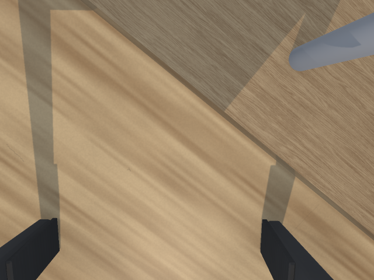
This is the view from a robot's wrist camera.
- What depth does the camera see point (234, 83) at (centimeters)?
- Looks like 99.4 cm.
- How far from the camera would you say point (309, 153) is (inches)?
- Its depth is about 40.9 in.
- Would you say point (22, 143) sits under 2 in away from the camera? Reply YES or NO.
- NO
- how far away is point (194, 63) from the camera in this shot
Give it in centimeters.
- I'd say 98.1 cm.
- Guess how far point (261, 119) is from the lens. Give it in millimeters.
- Somewhere near 1016 mm.
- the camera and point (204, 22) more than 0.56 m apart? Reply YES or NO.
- YES
